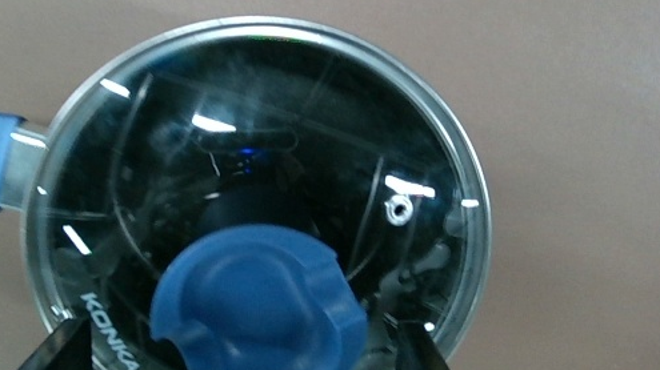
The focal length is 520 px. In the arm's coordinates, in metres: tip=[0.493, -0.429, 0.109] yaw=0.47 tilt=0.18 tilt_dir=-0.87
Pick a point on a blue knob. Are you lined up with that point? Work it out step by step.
Blue knob: at (258, 317)
Where the gripper would land: (246, 331)
Offset right in the image ≈ 0.004 m
Offset up in the image ≈ 0.015 m
Image right, in the arm's axes = (cos(yaw), sin(yaw)) = (cos(0.47), sin(0.47)) = (0.892, 0.453)
Image up, in the arm's axes = (-sin(yaw), cos(yaw)) = (-0.453, 0.892)
Move = offset right * image right + offset up * image up = 0.004 * (0.892, 0.453) + 0.015 * (-0.453, 0.892) = (-0.003, 0.015) m
New position = tip + move = (0.493, -0.429) + (-0.003, 0.015) = (0.490, -0.414) m
Distance to move = sqrt((-0.003)^2 + 0.015^2) = 0.015 m
Lined up (within 0.02 m)? 0.015 < 0.02, so yes
